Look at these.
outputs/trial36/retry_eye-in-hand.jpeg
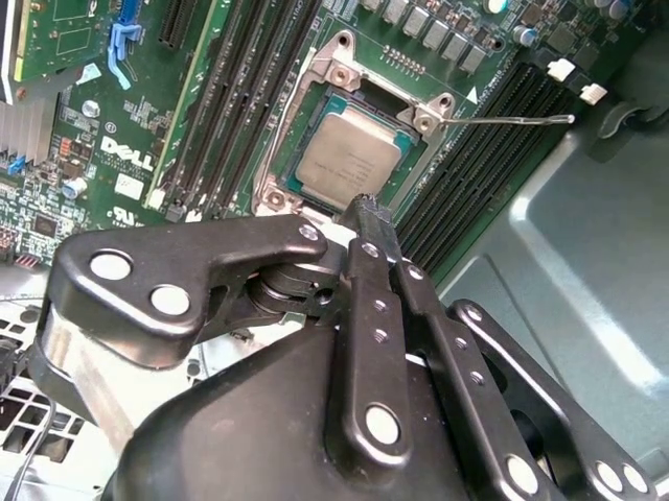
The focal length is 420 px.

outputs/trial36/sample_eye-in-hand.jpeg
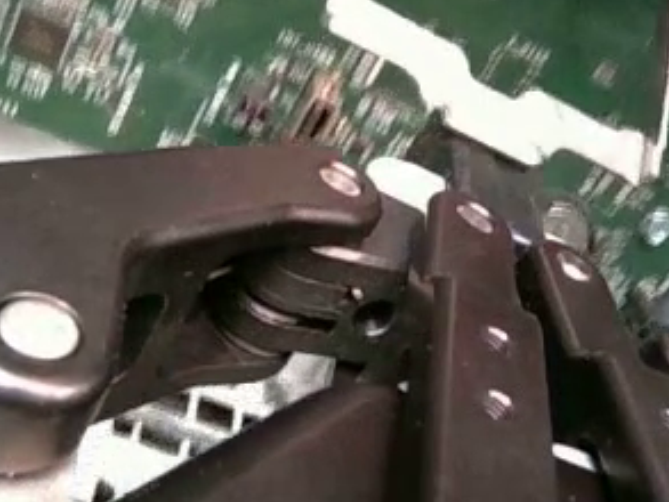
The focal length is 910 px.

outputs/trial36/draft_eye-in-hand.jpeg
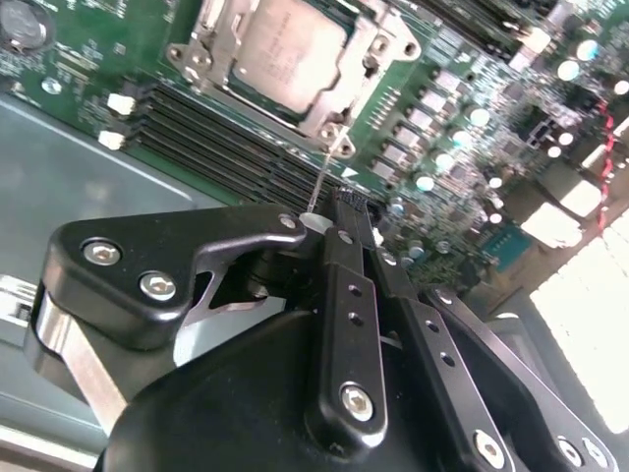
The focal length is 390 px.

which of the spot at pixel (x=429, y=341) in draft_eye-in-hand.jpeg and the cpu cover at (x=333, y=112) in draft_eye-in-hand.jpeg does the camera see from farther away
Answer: The cpu cover at (x=333, y=112) in draft_eye-in-hand.jpeg
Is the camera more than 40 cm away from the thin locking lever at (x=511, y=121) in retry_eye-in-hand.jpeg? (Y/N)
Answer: N
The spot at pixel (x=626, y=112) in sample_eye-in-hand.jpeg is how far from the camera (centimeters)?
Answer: ~20.1 cm
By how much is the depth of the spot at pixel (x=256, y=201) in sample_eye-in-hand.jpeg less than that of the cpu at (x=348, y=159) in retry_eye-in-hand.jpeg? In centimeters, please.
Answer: 10.0 cm
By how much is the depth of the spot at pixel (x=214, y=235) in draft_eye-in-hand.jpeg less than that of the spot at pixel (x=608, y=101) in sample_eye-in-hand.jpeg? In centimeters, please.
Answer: 10.5 cm
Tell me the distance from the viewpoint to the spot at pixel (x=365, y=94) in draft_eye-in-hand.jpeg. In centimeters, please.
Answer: ~18.6 cm
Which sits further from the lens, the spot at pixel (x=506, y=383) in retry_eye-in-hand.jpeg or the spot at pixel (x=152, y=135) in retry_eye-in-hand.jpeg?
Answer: The spot at pixel (x=152, y=135) in retry_eye-in-hand.jpeg
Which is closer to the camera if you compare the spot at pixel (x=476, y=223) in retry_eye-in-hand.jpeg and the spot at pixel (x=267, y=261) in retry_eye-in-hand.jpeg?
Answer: The spot at pixel (x=267, y=261) in retry_eye-in-hand.jpeg
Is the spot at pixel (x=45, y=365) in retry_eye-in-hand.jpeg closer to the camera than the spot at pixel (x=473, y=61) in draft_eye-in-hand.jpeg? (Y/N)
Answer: Y
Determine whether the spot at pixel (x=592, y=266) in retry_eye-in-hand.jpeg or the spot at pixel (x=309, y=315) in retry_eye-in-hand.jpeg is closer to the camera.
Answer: The spot at pixel (x=309, y=315) in retry_eye-in-hand.jpeg
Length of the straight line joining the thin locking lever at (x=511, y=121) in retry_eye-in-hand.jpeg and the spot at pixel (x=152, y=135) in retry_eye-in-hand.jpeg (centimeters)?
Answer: ~17.7 cm
